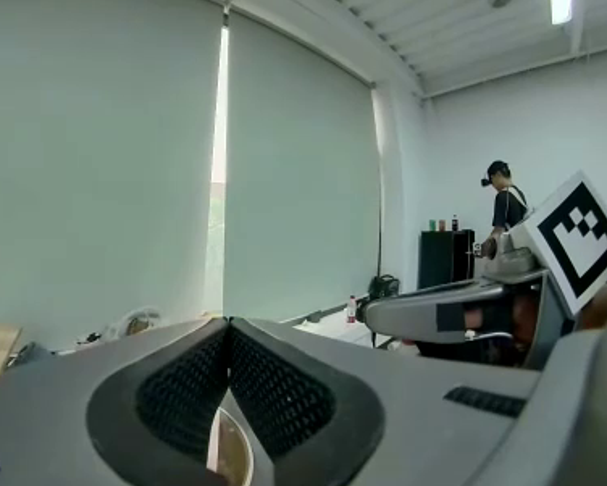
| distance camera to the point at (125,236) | 86.2 centimeters |
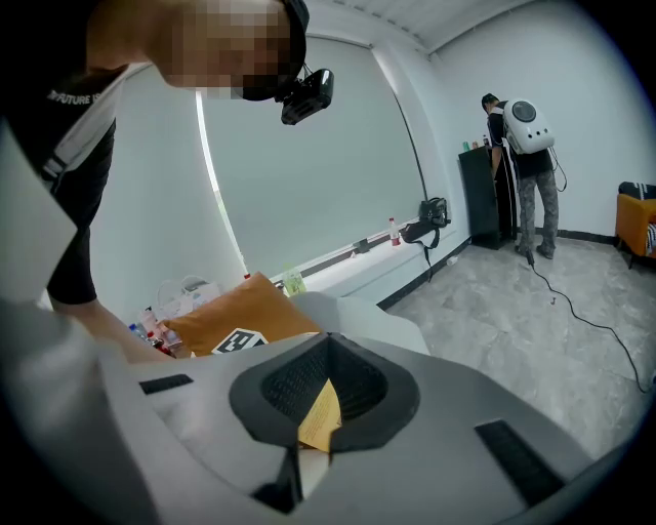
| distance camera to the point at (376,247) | 117.6 centimeters |
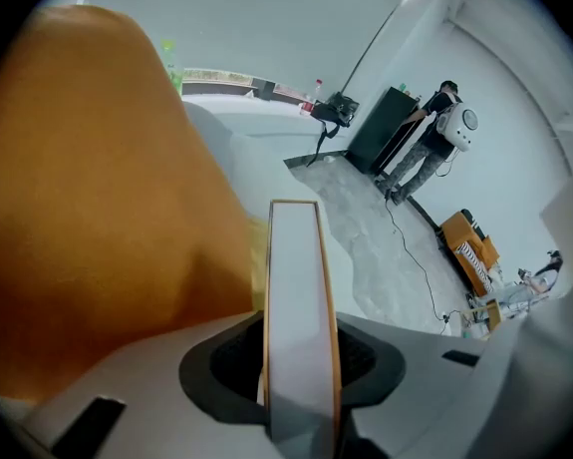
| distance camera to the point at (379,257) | 83.9 centimeters |
